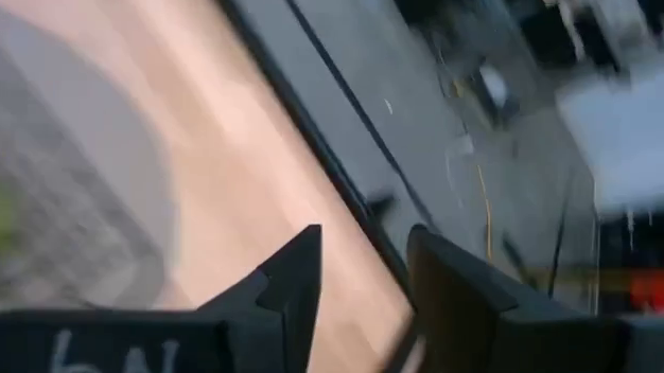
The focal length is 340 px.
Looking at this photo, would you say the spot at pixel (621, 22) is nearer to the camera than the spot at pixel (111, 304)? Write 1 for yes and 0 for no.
0
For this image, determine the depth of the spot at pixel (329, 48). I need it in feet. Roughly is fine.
7 ft
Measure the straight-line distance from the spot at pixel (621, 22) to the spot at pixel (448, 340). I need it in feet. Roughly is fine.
10 ft
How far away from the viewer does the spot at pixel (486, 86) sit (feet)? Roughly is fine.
10 ft
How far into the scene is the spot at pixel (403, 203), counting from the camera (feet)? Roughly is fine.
7 ft
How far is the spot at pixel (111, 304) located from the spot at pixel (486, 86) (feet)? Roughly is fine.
11 ft
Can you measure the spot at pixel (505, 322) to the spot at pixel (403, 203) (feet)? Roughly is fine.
7 ft
